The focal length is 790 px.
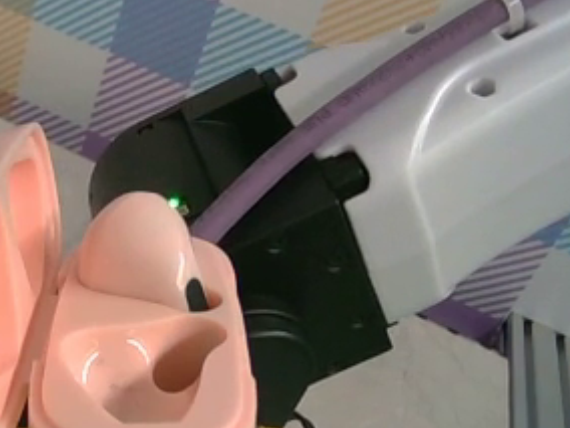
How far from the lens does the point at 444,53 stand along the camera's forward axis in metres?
0.203

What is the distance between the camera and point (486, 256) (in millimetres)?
219

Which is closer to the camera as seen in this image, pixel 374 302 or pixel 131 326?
pixel 131 326

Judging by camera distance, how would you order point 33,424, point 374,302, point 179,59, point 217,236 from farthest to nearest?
point 179,59, point 374,302, point 217,236, point 33,424

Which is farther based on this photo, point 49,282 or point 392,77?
point 392,77

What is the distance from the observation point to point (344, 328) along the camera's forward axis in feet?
0.679

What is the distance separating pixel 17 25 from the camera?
0.760 meters

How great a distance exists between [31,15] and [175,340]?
2.449 feet

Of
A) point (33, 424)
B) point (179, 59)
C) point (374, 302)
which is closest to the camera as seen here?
point (33, 424)

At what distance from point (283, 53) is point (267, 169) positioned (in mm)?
542

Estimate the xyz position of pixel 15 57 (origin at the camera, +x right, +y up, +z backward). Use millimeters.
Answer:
(-277, 162, -776)

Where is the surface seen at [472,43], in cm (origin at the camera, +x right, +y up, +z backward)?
(4.6, 4.2, -20.5)

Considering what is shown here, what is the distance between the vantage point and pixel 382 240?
0.646ft

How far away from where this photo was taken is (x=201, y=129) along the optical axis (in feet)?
0.711

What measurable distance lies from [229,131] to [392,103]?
4.5cm

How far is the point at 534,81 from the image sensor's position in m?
0.197

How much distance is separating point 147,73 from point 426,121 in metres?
0.593

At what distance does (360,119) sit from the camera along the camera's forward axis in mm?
198

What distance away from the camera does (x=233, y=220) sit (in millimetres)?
185

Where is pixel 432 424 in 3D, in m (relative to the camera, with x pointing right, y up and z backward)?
(0.103, -0.151, -0.601)

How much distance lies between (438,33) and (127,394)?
0.156 metres

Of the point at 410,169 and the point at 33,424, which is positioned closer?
the point at 33,424

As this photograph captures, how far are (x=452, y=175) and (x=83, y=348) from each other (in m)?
0.139
